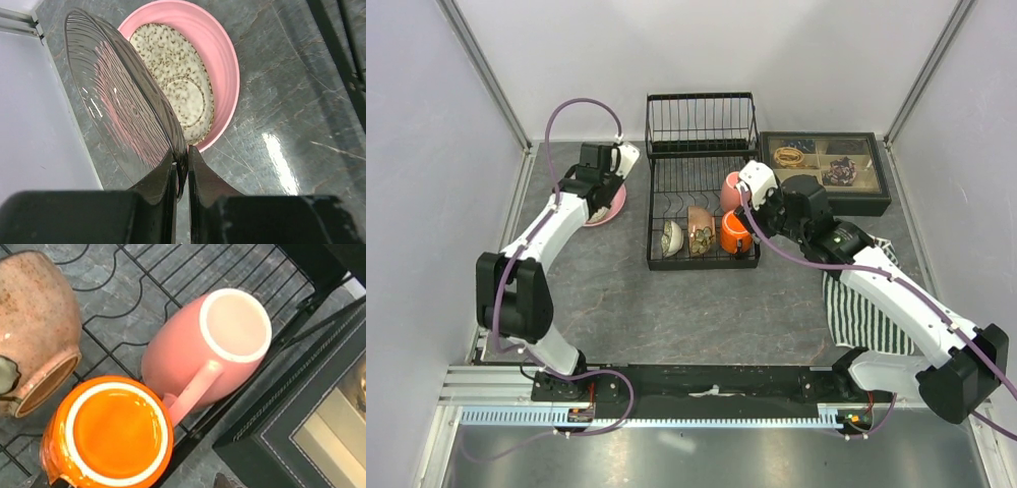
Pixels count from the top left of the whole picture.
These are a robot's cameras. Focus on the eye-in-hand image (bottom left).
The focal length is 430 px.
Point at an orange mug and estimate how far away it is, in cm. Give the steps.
Position in the image: (112, 438)
Endpoints: (71, 487), (150, 390)
Size in the image = √((150 - 71)² + (487 - 390)²) = 125 px
True size ≈ 8.4 cm
Depth = focal length × true size / size in the image = 430 × 8.4 / 125 = 28.9 cm
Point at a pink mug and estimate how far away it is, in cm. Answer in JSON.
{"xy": [210, 344], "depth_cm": 29.8}
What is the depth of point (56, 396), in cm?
39.0
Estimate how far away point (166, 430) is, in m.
0.295
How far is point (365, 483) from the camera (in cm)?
42.6
